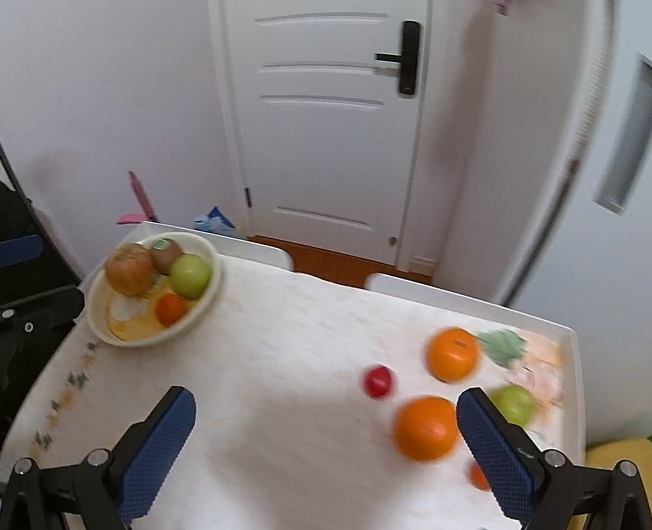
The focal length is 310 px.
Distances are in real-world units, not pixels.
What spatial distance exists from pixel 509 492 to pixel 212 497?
25.9 centimetres

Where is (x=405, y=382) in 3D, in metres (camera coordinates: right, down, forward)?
(0.083, 0.119, 0.297)

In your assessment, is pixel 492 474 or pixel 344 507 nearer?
pixel 492 474

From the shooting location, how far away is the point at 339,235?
1.487 metres

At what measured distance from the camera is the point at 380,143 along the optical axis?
43.70 inches

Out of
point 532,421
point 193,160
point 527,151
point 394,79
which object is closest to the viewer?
point 532,421

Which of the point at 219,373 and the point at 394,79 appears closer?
the point at 219,373

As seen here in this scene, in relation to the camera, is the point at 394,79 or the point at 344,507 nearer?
the point at 344,507

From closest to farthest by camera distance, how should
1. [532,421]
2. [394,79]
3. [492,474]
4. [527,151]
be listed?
1. [492,474]
2. [532,421]
3. [527,151]
4. [394,79]

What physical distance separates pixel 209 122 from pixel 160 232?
91.4cm

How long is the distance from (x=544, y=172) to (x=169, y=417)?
0.401 meters

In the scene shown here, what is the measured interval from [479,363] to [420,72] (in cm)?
96.0

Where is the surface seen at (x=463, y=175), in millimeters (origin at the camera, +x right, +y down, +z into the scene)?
(510, -346, 1057)

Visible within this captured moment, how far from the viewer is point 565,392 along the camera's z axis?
259 mm

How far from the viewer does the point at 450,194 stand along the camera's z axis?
114.0 cm

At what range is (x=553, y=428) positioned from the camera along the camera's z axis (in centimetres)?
23.6

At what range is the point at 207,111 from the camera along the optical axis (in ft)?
3.640

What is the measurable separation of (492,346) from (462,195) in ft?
2.752

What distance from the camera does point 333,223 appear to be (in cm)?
145.4

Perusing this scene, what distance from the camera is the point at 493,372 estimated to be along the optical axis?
0.299 meters

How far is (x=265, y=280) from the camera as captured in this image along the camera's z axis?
400 mm

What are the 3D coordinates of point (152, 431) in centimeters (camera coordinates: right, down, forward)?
(-5.0, 4.6, 7.0)

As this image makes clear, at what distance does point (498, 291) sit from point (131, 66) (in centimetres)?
112.3
